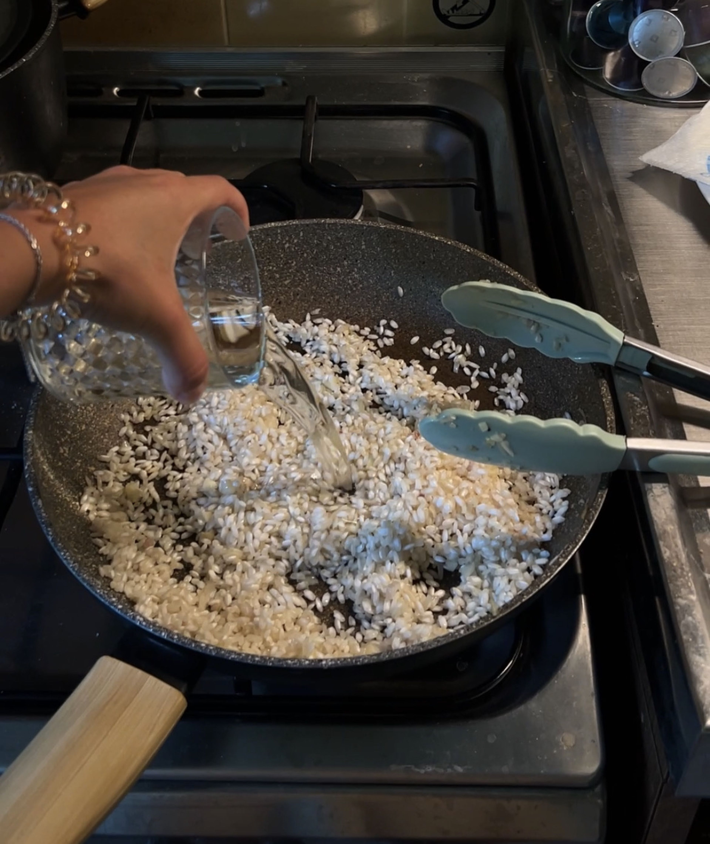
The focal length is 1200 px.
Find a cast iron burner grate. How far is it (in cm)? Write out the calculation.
Location: (313, 181)
Edges: (126, 143), (487, 217)
Size in the image = √((487 - 126)² + (217 - 143)²) = 369 px
Real size ≈ 20.8 cm
Distance from the camera = focal length · real size / size in the image = 1200 · 20.8 / 369 = 67.6 cm
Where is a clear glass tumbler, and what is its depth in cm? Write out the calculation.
Location: (132, 356)
Edges: (40, 381), (257, 280)
Size in the image = √((257 - 40)² + (381 - 280)²) = 239 px
Real size ≈ 10.3 cm
Distance from the camera = focal length · real size / size in the image = 1200 · 10.3 / 239 = 51.7 cm
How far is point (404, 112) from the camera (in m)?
0.731
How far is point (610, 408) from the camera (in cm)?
52.1
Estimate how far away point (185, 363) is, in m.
0.448
